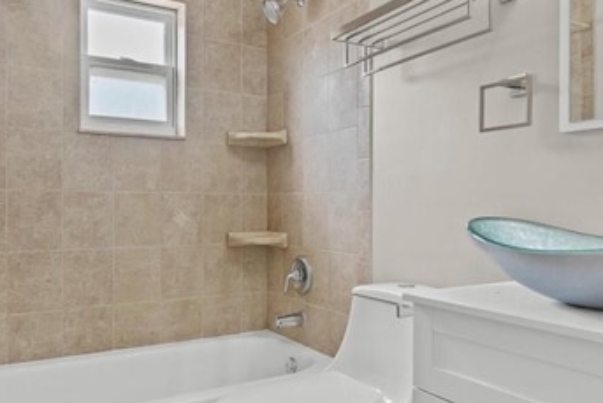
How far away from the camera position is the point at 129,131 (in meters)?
2.62

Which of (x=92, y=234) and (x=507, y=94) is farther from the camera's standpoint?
(x=92, y=234)

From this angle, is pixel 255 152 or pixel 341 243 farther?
pixel 255 152

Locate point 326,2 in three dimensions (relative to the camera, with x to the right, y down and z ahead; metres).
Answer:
(0.11, -0.87, 2.52)

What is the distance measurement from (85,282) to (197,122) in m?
0.93

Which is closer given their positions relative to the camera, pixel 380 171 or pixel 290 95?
pixel 380 171

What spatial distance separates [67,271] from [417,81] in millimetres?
1684

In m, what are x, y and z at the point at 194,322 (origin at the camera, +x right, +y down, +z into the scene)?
(-0.53, 0.61, 2.75)

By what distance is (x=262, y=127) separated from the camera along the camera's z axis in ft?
9.75

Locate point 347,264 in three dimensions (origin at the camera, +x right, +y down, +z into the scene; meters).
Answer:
(0.19, 0.27, 2.33)

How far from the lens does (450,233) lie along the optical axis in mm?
1823

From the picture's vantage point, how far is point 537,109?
1.53 meters

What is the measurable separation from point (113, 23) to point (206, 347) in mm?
1593

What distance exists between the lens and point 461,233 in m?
1.78

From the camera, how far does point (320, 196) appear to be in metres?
2.53

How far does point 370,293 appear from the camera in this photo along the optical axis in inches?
73.4

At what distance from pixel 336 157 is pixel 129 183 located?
0.98 m

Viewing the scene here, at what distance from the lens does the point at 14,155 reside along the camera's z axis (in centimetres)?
238

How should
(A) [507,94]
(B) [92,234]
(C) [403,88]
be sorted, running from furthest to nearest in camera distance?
(B) [92,234]
(C) [403,88]
(A) [507,94]

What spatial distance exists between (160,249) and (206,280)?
28cm

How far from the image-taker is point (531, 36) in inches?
61.6

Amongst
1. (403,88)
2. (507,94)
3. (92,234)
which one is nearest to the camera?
(507,94)

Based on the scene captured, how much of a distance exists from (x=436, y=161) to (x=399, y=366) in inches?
27.5
